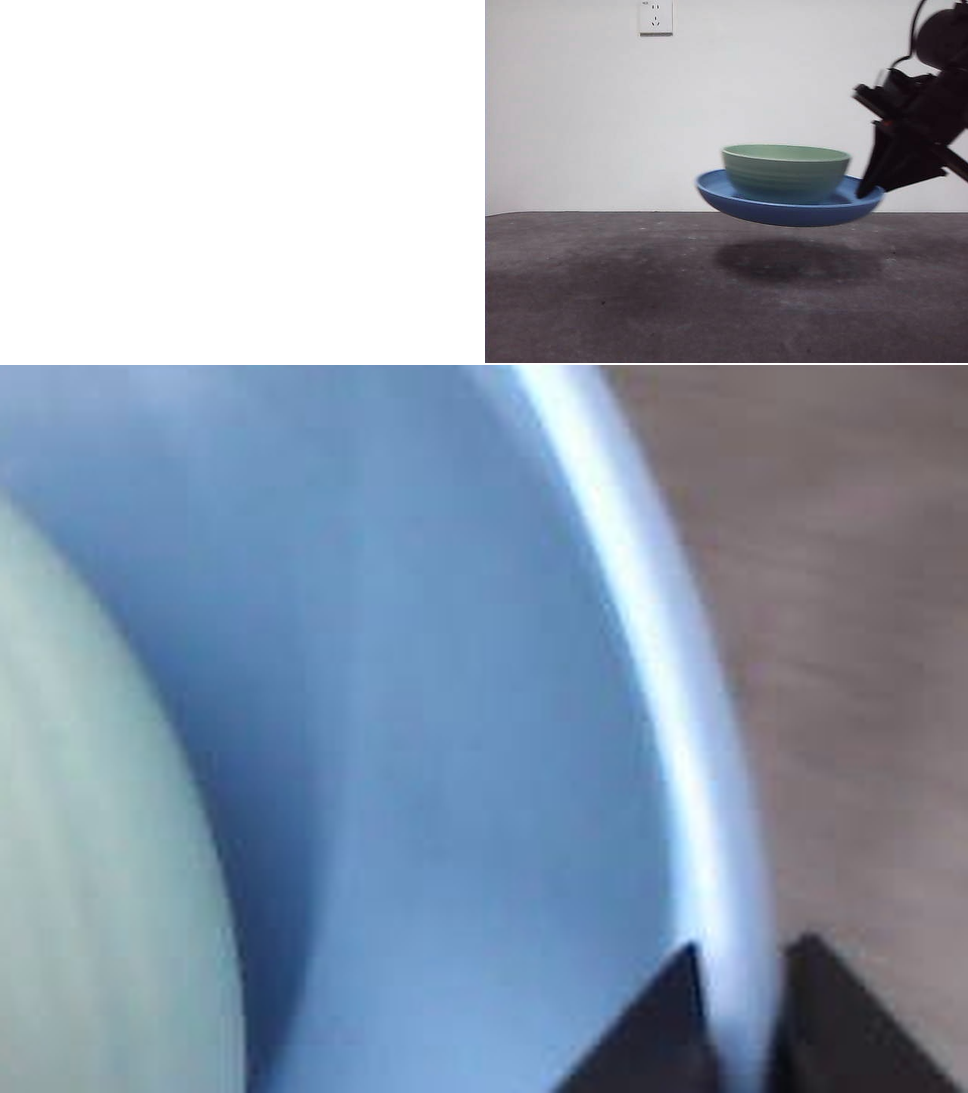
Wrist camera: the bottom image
Is the surface at 848,1087 set back farther from the camera than the surface at 959,826?
[1] Yes
[2] No
Answer: 2
what is distance of the surface at 554,524 to the camera
[1] 13 mm
[2] 133 mm
[3] 61 mm
[4] 28 mm
Answer: 2
How do the surface at 64,505 and the surface at 955,679 compare, which is closer to the camera?
[1] the surface at 955,679
[2] the surface at 64,505
Answer: 2
Report the depth value at the surface at 833,536.
[1] 1990 mm
[2] 940 mm
[3] 209 mm
[4] 444 mm
Answer: 3
Using depth, how far is the surface at 955,679 from the surface at 833,536?
[1] 26 mm
[2] 15 mm
Answer: 1
